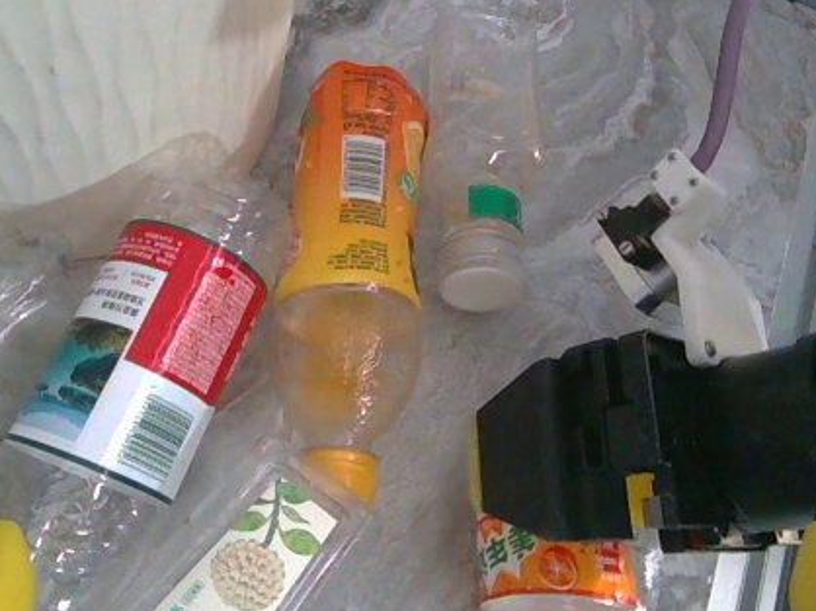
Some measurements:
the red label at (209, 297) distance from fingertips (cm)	20
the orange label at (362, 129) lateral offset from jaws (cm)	left 2
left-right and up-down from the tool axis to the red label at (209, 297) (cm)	left 7; down 6
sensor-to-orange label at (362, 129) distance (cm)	34
